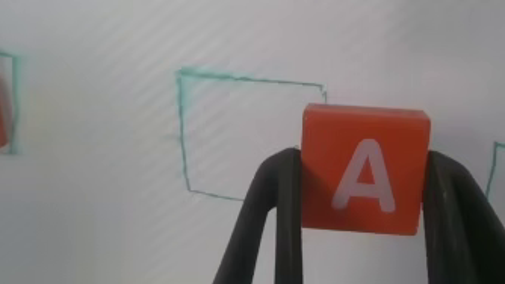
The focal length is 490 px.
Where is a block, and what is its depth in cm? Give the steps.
Location: (365, 141)
Edge pixels: (359, 230), (367, 108)
Span in the image = sqrt((367 - 359)^2 + (230 - 108)^2) = 122 px
Real span ≈ 2.9 cm
Distance = focal length * real span / span in the image = 490 * 2.9 / 122 = 11.6 cm
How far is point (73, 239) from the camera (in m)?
0.211
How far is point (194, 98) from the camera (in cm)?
18.9
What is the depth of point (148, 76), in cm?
18.7
